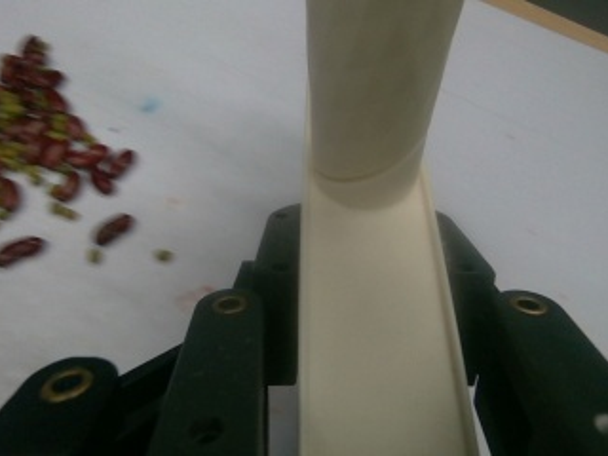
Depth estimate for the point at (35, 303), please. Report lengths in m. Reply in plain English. That's 0.15 m.
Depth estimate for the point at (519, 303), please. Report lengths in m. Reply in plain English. That's 0.07 m.
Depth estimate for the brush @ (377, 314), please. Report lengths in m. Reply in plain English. That's 0.08 m.
